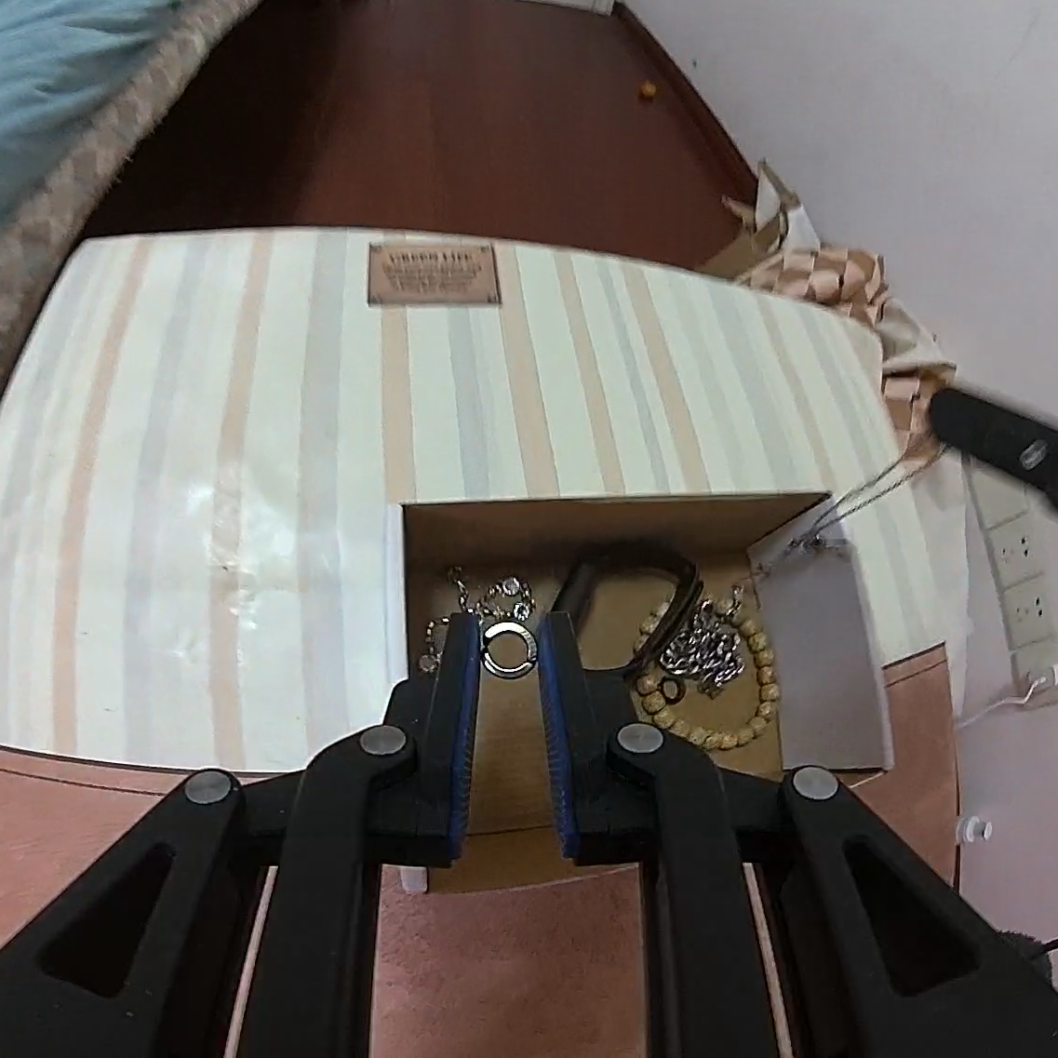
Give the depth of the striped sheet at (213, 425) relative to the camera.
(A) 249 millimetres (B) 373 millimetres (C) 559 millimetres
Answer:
(A)
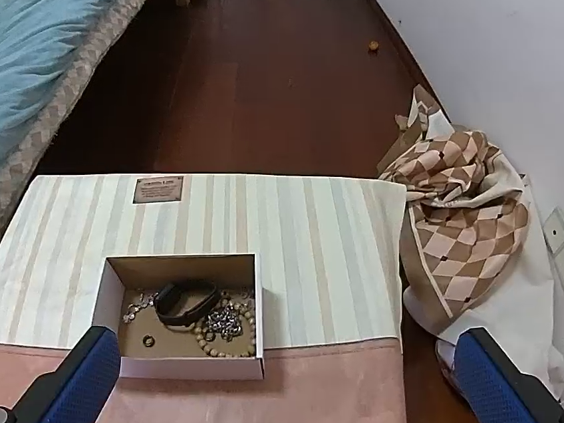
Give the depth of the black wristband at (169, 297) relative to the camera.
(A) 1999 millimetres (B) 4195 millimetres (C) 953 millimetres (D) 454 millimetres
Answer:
(D)
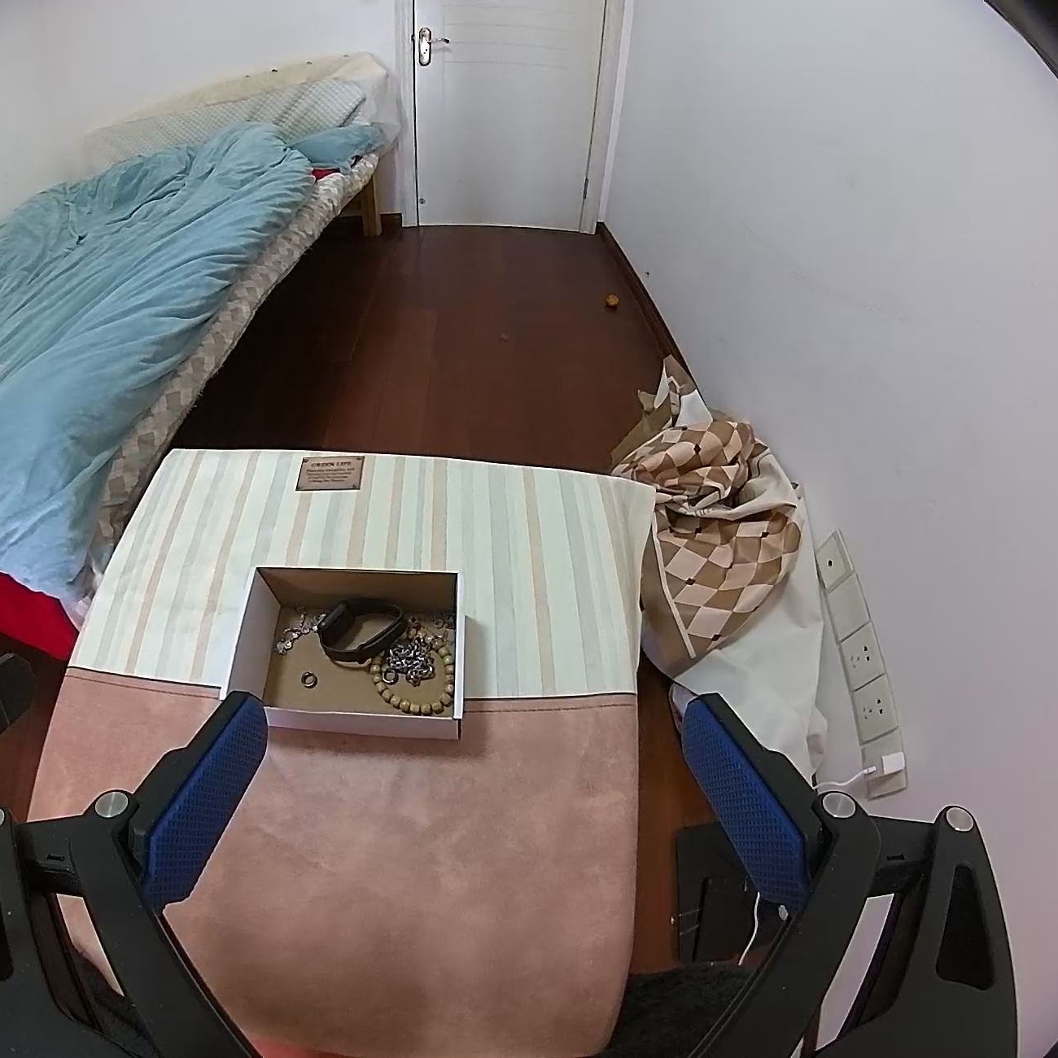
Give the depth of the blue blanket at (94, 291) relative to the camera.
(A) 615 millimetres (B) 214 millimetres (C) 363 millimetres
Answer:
(A)
